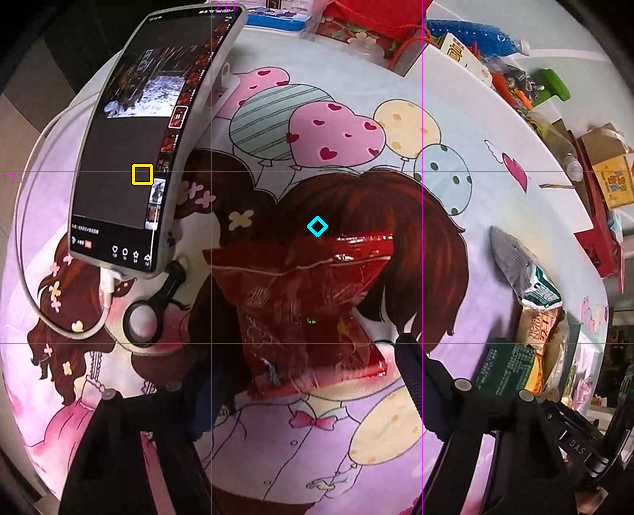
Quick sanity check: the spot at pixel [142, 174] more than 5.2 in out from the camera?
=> No
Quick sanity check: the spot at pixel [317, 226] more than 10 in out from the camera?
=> No
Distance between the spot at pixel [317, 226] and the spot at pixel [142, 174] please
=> About 3.7 in
